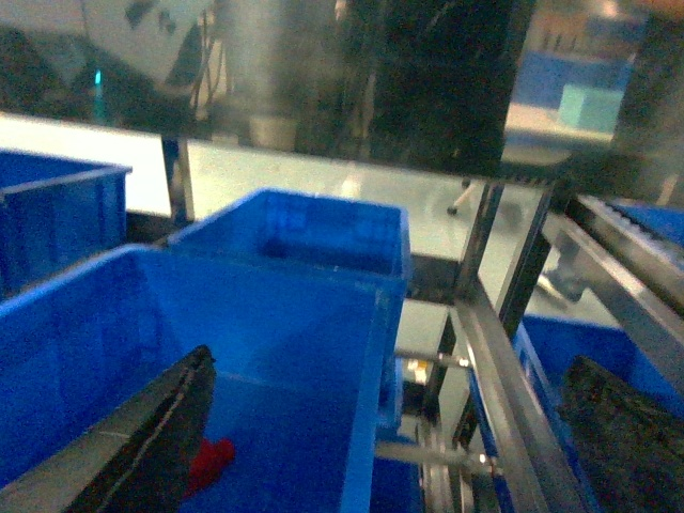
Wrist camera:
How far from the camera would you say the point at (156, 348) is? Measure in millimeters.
560 millimeters
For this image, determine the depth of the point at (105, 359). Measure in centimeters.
49.1 centimeters
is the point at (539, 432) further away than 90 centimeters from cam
No
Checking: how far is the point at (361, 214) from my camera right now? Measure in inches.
37.6 inches
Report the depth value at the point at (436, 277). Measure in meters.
0.972 meters
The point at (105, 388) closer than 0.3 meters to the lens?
No
